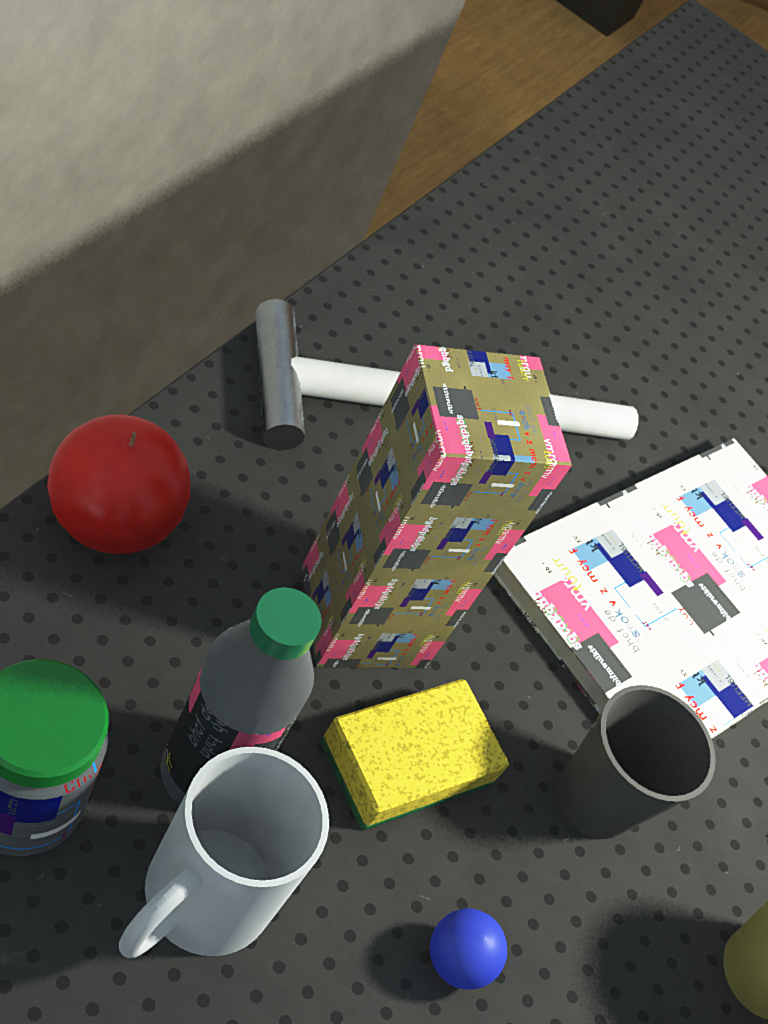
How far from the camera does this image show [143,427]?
740mm

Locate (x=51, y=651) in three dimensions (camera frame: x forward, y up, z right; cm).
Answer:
(72.1, -7.6, -18.2)

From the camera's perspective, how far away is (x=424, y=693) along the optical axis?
0.75 meters

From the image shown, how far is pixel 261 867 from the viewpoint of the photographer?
68.5 cm

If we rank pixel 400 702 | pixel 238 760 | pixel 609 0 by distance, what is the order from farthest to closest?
1. pixel 609 0
2. pixel 400 702
3. pixel 238 760

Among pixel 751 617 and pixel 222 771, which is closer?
pixel 222 771

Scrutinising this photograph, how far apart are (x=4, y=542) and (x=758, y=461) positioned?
567mm

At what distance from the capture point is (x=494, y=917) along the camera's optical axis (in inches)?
28.18

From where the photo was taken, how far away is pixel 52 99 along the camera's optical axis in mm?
985

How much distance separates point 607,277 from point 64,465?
53.0 cm

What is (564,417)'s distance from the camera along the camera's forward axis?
93.3 cm

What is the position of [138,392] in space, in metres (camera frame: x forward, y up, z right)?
(1.535, 0.140, -0.287)

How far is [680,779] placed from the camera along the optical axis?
2.440 feet

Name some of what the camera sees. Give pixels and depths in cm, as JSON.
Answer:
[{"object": "book", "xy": [659, 587], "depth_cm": 87.3}, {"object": "bottle", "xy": [246, 687], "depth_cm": 60.1}]

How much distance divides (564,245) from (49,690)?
64.2 cm

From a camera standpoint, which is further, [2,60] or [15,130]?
[15,130]

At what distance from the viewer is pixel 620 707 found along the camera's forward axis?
29.36 inches

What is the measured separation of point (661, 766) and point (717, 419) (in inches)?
13.82
